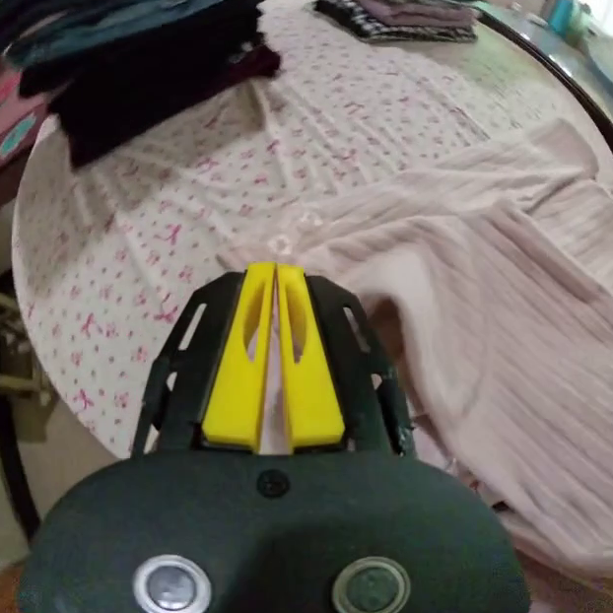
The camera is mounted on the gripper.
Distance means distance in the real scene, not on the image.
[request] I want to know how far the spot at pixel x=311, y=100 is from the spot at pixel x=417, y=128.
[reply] 159mm
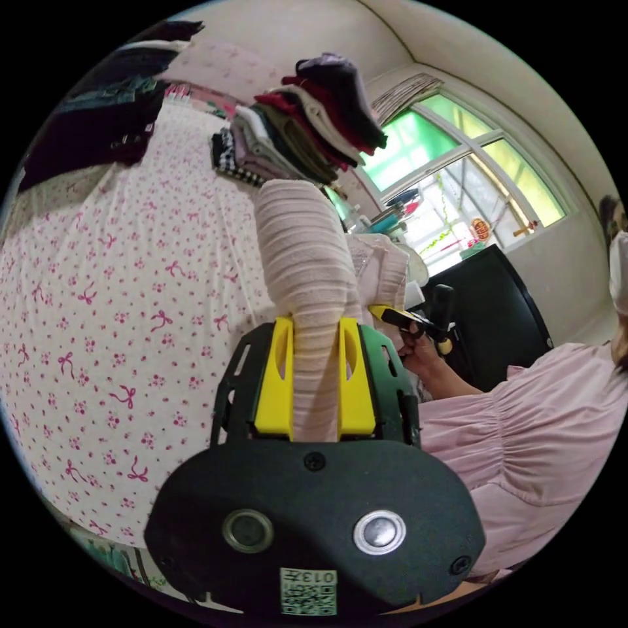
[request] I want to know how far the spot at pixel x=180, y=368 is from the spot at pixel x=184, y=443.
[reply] 95mm
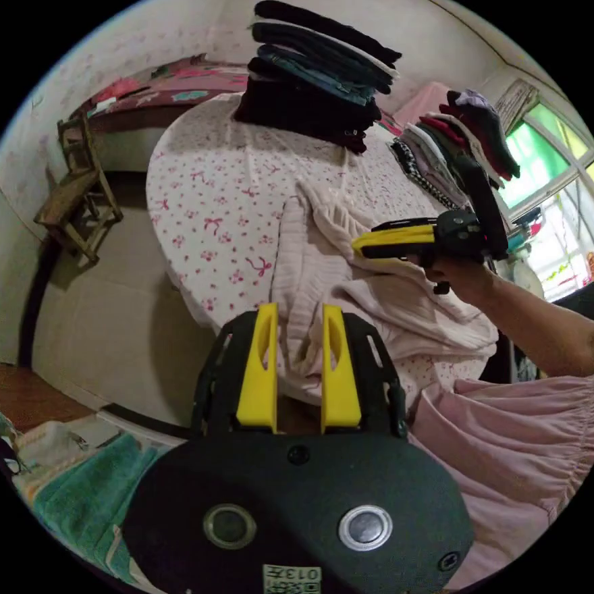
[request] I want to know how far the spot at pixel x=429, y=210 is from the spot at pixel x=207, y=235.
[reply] 660mm
